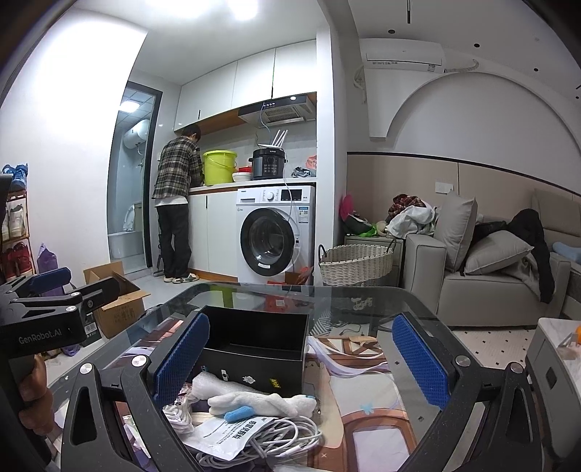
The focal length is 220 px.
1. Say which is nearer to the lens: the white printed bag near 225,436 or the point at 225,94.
The white printed bag near 225,436.
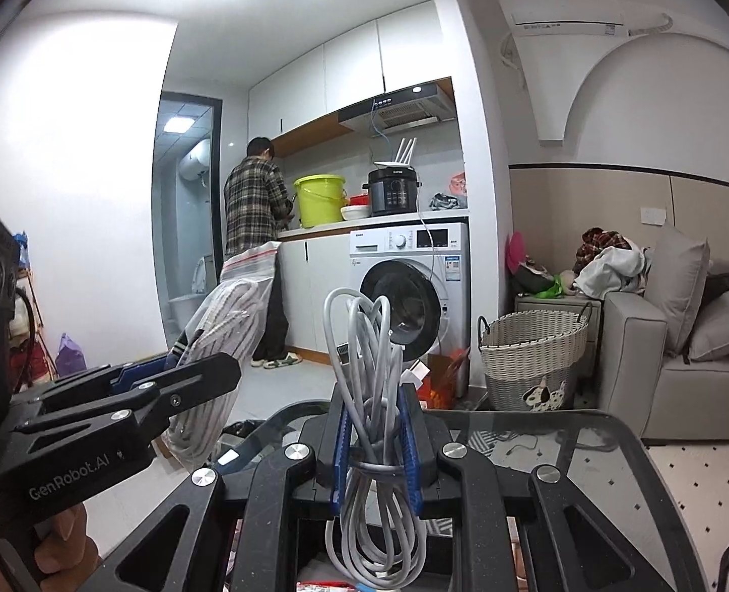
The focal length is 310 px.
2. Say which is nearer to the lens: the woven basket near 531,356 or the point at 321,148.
The woven basket near 531,356.
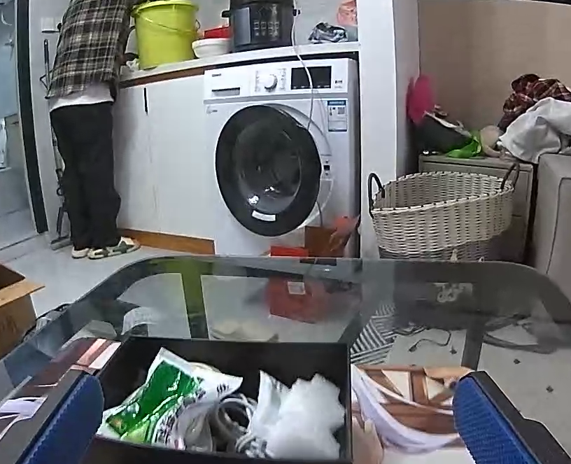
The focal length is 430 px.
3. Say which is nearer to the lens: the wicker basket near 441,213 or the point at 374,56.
The wicker basket near 441,213.
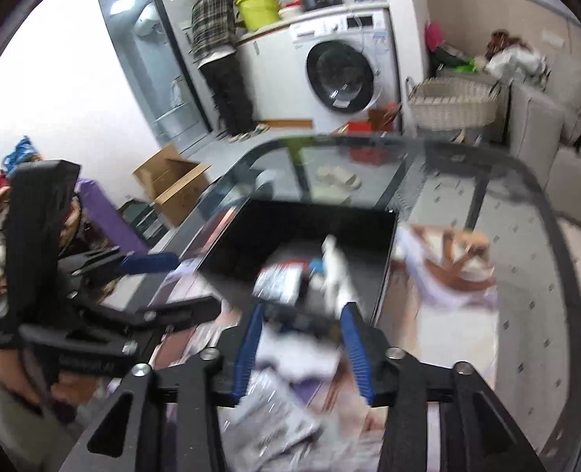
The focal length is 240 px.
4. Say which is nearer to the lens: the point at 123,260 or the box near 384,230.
The point at 123,260.
